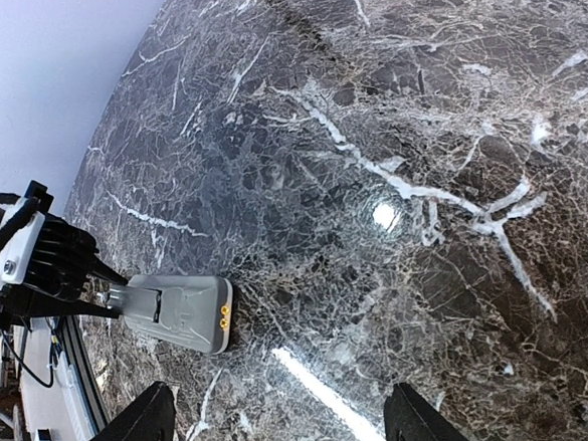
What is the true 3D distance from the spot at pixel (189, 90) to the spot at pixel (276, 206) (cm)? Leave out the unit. 21.2
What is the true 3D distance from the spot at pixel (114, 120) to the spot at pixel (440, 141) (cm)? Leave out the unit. 55.1
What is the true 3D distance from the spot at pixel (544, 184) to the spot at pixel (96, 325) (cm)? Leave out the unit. 44.0
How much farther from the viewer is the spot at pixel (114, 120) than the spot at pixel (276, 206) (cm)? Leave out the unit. 31.5
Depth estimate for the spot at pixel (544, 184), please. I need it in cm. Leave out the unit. 11.6
